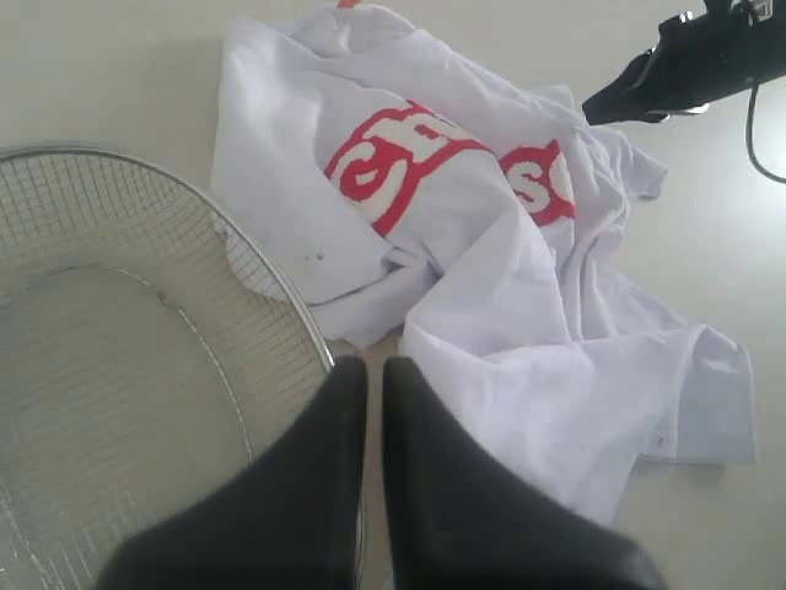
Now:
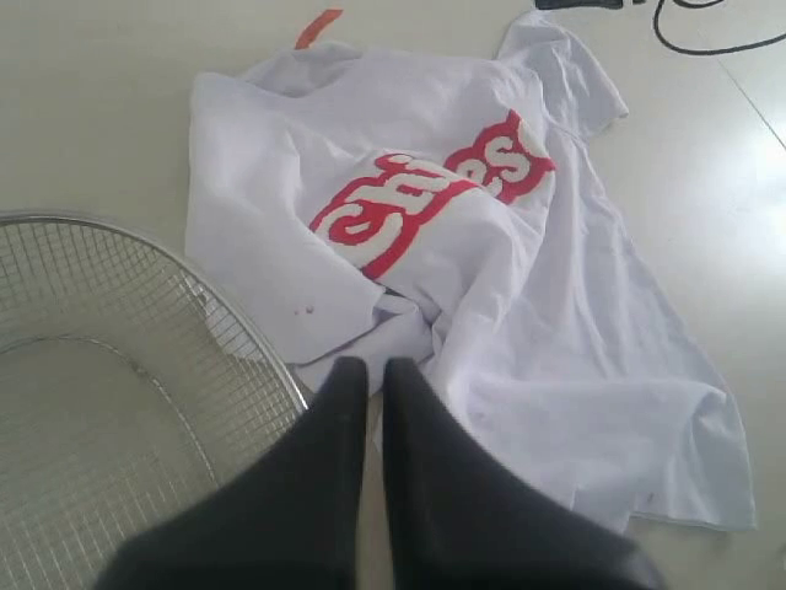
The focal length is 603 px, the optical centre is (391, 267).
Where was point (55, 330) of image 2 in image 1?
[87, 258]
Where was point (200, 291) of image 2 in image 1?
[223, 226]
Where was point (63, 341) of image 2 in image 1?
[94, 269]
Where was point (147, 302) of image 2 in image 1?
[173, 236]
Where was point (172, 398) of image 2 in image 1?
[197, 327]
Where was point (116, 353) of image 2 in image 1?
[143, 283]
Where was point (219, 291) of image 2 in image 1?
[241, 227]
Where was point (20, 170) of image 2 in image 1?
[50, 104]
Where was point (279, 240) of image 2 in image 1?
[300, 179]
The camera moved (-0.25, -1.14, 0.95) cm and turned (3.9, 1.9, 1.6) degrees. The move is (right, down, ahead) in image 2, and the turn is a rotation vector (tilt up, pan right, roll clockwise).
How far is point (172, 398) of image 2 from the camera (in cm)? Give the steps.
Match in image 1: (197, 327)
Lens distortion: small
With the camera's turn undone = (197, 327) rotated by (-3.9, -1.9, -1.6) degrees = (175, 376)
Parallax in y = 376 - 398 = -22 px
Pixels from centre = 376 - 267 = 109 px
Depth = (focal length * move down - pixels from centre * move ahead) / parallax = (603 * (-1.14) - 109 * 0.95) / (-22) = (-687.42 - 103.55) / (-22) = -790.97 / (-22) = 36.0 cm
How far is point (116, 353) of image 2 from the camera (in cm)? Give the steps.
Match in image 1: (143, 283)
Lens distortion: small
With the camera's turn undone = (143, 283) rotated by (-3.9, -1.9, -1.6) degrees = (119, 332)
Parallax in y = 332 - 353 = -21 px
Pixels from centre = 332 - 267 = 65 px
Depth = (focal length * move down - pixels from centre * move ahead) / parallax = (603 * (-1.14) - 65 * 0.95) / (-21) = (-687.42 - 61.75) / (-21) = -749.17 / (-21) = 35.7 cm
